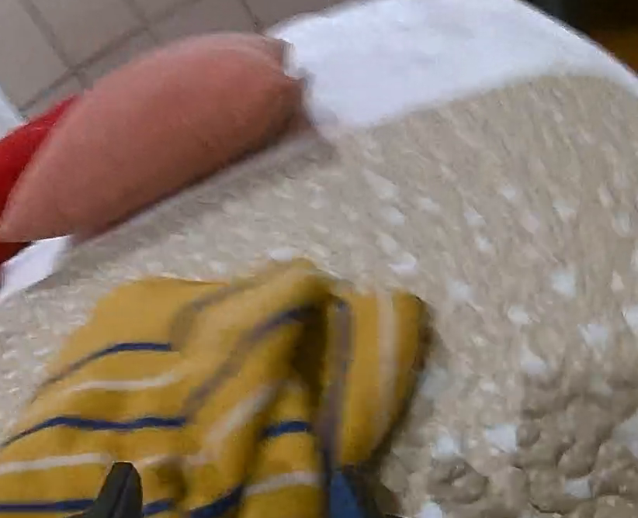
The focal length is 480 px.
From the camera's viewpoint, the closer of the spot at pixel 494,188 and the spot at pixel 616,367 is the spot at pixel 616,367.
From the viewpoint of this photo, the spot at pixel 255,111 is 46.3 cm away.
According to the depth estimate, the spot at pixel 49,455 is 17.9 cm from the camera.
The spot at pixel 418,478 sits 17.4 cm from the camera.
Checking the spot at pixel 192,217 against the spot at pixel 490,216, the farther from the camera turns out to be the spot at pixel 192,217.
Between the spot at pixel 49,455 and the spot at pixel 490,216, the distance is 27.9 cm.
